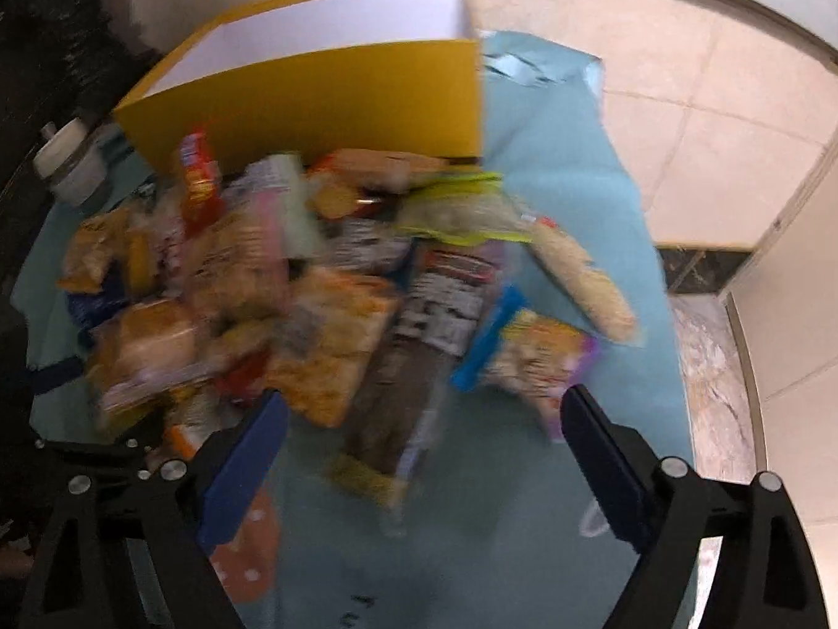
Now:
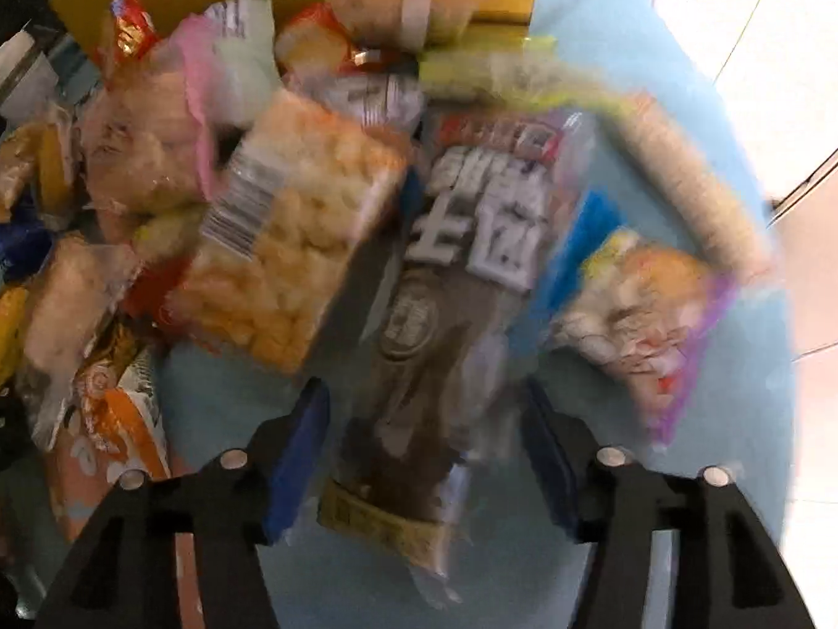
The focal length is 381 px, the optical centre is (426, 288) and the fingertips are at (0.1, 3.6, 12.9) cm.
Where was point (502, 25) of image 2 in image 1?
[459, 164]
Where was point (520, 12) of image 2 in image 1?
[471, 155]
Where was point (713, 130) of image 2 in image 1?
[614, 225]
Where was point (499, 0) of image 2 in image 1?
[455, 149]
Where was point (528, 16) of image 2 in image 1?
[477, 156]
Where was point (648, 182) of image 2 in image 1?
[552, 279]
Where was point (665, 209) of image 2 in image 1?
[564, 295]
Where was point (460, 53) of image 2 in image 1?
[430, 199]
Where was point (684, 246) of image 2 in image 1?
[574, 318]
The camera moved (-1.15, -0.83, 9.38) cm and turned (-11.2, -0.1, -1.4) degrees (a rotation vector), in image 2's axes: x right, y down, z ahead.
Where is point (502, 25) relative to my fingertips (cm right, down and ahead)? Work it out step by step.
Match in image 1: (459, 164)
Lens distortion: too large to triangulate
Estimated depth ≈ 15.8 cm
Right of the camera ≈ 3.9 cm
Down from the camera ≈ -13.5 cm
Offset = (right, down, depth) − fingertips = (3.9, -13.5, 15.8) − (0.1, 3.6, 12.9) = (3.8, -17.1, 2.9) cm
Would the fingertips close on that exact spot? no
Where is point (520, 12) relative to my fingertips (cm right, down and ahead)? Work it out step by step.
Match in image 1: (471, 155)
Lens distortion: too large to triangulate
Estimated depth ≈ 14.9 cm
Right of the camera ≈ 4.7 cm
Down from the camera ≈ -13.8 cm
Offset = (right, down, depth) − fingertips = (4.7, -13.8, 14.9) − (0.1, 3.6, 12.9) = (4.6, -17.4, 2.0) cm
Would the fingertips close on that exact spot? no
